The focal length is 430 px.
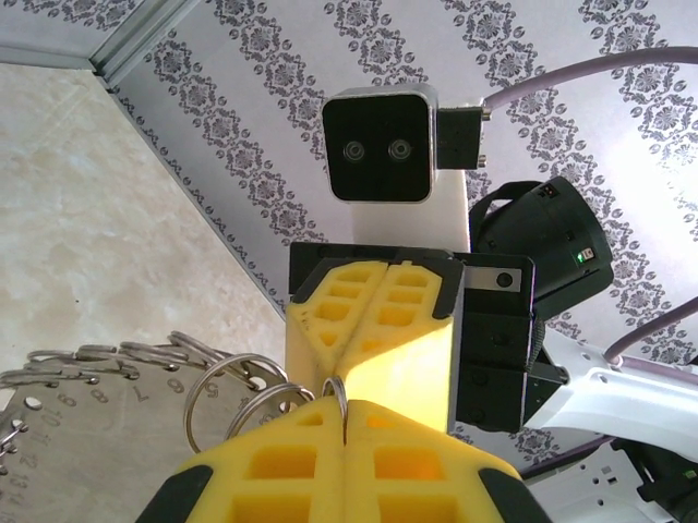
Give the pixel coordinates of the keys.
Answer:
[76,401]

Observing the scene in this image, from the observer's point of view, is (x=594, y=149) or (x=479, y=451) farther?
(x=594, y=149)

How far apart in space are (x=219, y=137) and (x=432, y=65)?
34.5cm

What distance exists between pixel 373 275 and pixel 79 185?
444 millimetres

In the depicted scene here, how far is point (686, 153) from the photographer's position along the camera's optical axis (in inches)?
23.28

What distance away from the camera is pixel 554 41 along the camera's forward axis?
0.570 m

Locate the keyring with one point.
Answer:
[224, 394]

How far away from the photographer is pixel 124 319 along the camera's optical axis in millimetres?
425

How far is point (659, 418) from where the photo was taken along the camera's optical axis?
1.018 feet

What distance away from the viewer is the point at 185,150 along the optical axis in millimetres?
705

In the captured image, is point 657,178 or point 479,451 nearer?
point 479,451

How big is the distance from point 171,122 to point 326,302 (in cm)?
66.9

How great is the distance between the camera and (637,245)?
0.647m

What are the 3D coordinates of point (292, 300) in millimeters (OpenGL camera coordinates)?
(-15, -11, -135)

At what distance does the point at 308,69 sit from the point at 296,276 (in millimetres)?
536

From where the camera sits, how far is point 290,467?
0.074 metres

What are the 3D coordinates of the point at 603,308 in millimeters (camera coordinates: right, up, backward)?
(425, -71, -690)

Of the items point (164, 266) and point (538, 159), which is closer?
point (164, 266)

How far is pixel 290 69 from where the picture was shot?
637mm
